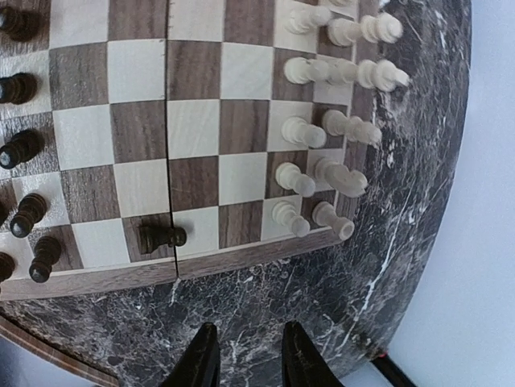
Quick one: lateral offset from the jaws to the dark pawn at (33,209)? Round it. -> left: 0.11 m
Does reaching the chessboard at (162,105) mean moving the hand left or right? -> left
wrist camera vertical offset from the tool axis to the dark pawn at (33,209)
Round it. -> up: 0.03 m
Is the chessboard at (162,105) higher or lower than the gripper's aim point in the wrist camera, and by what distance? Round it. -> up: 0.07 m
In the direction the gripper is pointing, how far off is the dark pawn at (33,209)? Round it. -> 0.03 m
